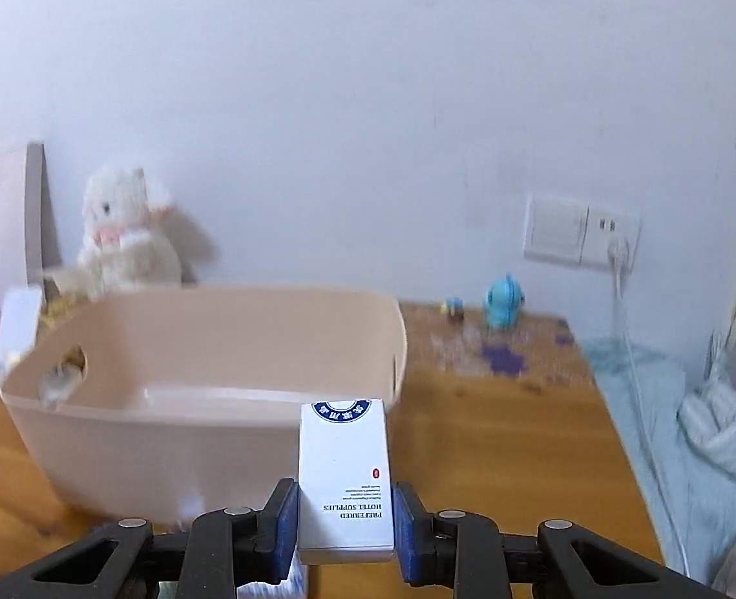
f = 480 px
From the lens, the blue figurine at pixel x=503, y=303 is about 0.62 metres away.
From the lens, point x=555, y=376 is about 0.53 metres away.
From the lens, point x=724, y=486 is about 0.43 metres away.
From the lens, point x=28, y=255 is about 0.67 metres away.
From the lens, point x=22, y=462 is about 0.36 metres away.
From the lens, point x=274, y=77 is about 0.61 metres away.
